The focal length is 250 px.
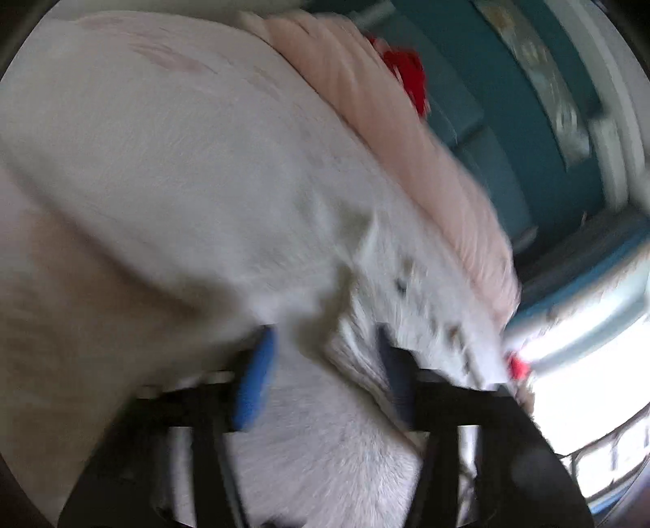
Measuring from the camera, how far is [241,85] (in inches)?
9.53

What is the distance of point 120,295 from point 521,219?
2189 millimetres

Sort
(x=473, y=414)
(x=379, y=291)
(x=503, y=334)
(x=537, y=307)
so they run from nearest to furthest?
(x=473, y=414) → (x=379, y=291) → (x=537, y=307) → (x=503, y=334)

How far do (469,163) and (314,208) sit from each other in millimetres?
1564

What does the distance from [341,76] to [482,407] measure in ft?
2.20

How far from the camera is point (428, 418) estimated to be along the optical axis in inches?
2.56

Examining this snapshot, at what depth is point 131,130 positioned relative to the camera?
0.11 meters

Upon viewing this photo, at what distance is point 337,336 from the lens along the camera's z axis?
0.581 feet

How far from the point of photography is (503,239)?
1.17m

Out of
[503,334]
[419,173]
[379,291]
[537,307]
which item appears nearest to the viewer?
[379,291]

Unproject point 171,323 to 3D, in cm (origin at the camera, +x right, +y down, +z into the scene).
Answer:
(-6.8, 2.6, 9.4)

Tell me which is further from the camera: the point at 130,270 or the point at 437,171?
the point at 437,171

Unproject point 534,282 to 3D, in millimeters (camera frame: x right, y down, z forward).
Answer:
(1648, 138, 1457)

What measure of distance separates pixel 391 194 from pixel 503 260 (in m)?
1.08

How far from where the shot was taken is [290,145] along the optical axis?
10.23 inches

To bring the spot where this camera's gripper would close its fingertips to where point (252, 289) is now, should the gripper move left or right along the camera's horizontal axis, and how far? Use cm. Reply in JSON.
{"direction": "left", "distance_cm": 4.1}

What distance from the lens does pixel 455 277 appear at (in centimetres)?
68.6

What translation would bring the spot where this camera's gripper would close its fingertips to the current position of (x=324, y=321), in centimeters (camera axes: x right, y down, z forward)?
(0.1, 0.5, 4.4)

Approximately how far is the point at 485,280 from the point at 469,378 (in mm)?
793

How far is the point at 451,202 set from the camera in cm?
69.9

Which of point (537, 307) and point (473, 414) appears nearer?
point (473, 414)

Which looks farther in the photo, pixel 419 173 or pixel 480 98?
pixel 480 98

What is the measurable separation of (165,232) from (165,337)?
5.3 centimetres

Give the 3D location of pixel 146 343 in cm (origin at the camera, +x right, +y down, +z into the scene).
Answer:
(-7.3, 3.2, 8.1)

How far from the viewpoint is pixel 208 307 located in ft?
0.37

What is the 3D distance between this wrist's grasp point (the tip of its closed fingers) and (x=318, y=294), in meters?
0.05

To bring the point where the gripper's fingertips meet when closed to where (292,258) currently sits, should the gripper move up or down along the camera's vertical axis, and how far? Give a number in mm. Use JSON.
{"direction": "up", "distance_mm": 39}
